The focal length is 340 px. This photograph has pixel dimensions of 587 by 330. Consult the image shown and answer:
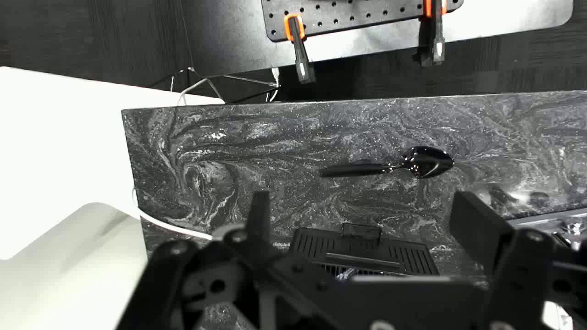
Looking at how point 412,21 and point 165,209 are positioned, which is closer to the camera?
point 412,21

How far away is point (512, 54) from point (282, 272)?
5.187 feet

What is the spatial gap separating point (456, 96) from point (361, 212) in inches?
10.17

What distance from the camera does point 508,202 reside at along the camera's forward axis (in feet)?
1.928

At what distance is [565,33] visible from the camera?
1.283 m

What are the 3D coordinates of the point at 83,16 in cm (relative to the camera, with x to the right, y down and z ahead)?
(-103.4, -72.9, 163.5)

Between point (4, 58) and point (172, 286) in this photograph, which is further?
point (4, 58)

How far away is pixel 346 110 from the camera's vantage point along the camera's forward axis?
588 mm

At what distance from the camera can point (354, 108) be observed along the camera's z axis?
58.5cm

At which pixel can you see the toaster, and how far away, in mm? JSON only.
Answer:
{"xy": [569, 224], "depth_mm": 525}

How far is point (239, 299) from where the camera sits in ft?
0.378

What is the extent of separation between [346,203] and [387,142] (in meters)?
0.135

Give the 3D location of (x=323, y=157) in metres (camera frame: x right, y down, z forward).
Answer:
(0.049, -0.016, 0.615)

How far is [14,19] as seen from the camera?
169.3 cm

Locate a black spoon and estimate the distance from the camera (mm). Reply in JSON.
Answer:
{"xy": [426, 162], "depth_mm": 563}

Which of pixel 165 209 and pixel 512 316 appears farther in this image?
pixel 165 209

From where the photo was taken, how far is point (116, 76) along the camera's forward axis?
1.674m

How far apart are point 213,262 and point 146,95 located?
0.786m

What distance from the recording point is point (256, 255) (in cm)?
10.4
